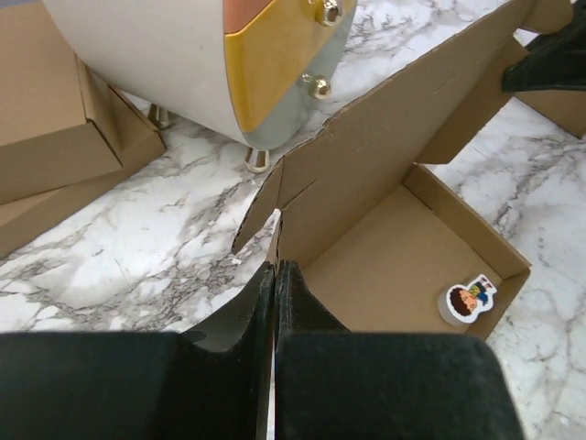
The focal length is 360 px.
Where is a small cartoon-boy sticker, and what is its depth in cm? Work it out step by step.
Location: (471, 300)
Edge pixels: (462, 285), (482, 312)
Size in pixels = sqrt((482 - 462)^2 + (312 - 285)^2) = 34 px
Physical size ≈ 2.5 cm
Distance from the camera = focal length * physical size / size in pixels = 360 * 2.5 / 34 = 26.5 cm
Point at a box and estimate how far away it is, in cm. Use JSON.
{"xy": [58, 130], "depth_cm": 27.2}
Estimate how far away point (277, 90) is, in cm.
27.8
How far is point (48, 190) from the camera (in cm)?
31.8
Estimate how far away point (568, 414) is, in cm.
27.5
